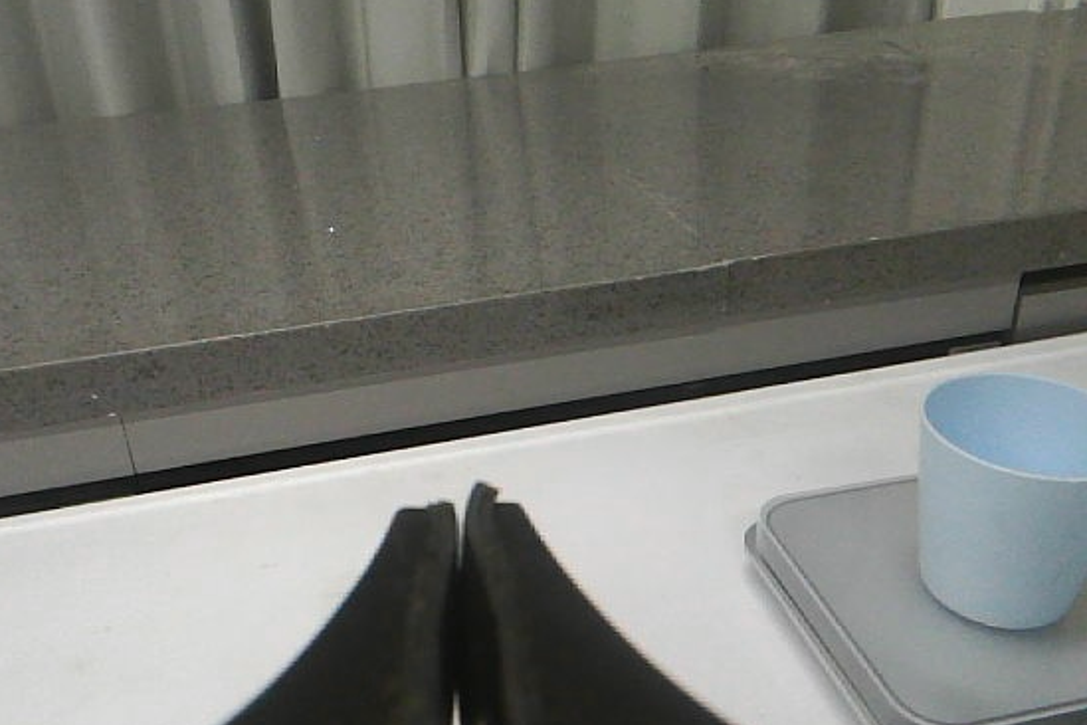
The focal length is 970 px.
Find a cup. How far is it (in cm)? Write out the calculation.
Pixel: (1006, 555)
Edge pixels: (1003, 375), (1003, 626)
Apparent size = 626 - 375 = 251 px
Actual size ≈ 10.1 cm
Distance from the camera = focal length · actual size / apparent size = 970 · 10.1 / 251 = 39.0 cm
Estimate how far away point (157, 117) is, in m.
1.085
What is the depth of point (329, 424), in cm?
59.3
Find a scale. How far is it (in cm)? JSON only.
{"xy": [977, 710], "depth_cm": 35.8}
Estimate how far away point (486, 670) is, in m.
0.090
